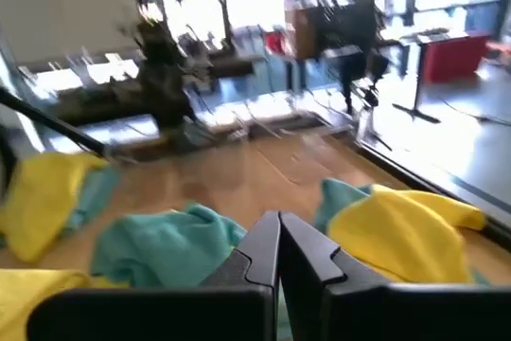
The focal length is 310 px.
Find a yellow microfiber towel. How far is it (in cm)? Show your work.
Pixel: (28, 219)
Edge pixels: (7, 244), (69, 154)
Apparent size = sqrt((69 - 7)**2 + (244 - 154)**2) = 109 px
True size ~ 17.1 cm
Distance from the camera = focal length * true size / apparent size = 310 * 17.1 / 109 = 48.6 cm
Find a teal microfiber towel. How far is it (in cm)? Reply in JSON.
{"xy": [342, 194], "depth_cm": 42.6}
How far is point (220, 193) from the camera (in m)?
0.57
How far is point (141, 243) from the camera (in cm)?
32.7
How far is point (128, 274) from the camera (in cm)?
34.8
